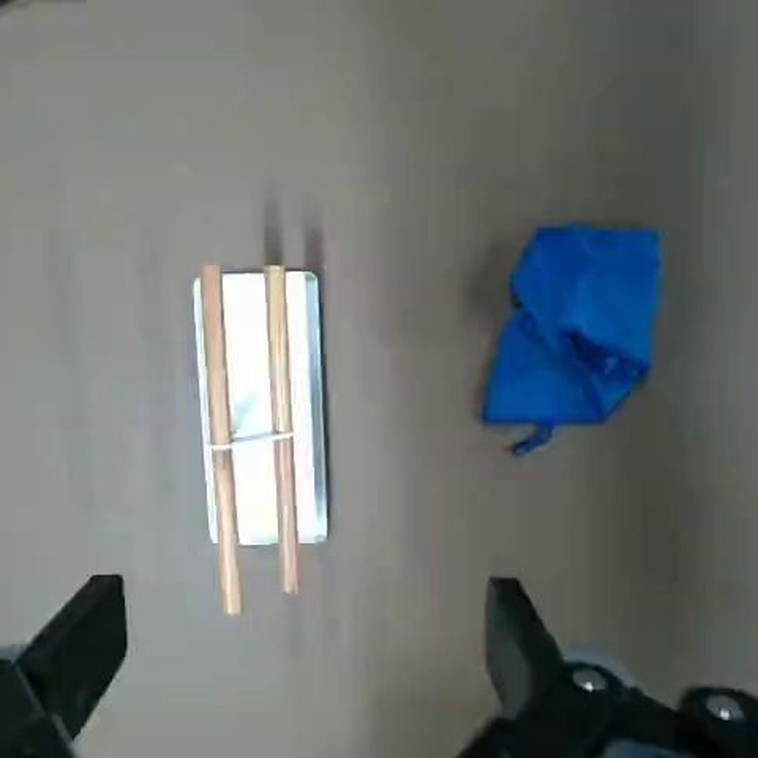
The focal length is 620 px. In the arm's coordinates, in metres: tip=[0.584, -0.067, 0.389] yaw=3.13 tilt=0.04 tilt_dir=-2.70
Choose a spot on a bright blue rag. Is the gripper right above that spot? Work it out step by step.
Bright blue rag: pixel (572, 356)
Spot straight below the gripper: (324, 397)
Offset right in the image ≈ 0.215 m
Offset up in the image ≈ 0.036 m
Image right, in the arm's axes = (cos(yaw), sin(yaw)) = (cos(3.13), sin(3.13)) = (-1.000, 0.012)
Image up, in the arm's axes = (-sin(yaw), cos(yaw)) = (-0.012, -1.000)
Move = offset right × image right + offset up × image up = 0.215 × (-1.000, 0.012) + 0.036 × (-0.012, -1.000) = (-0.215, -0.033) m
Goal = tip + move = (0.584, -0.067) + (-0.215, -0.033) = (0.369, -0.100) m
Distance to move = √((-0.215)² + (-0.033)²) = 0.218 m
Lined up (within 0.02 m)? 0.218 ≥ 0.02, so no
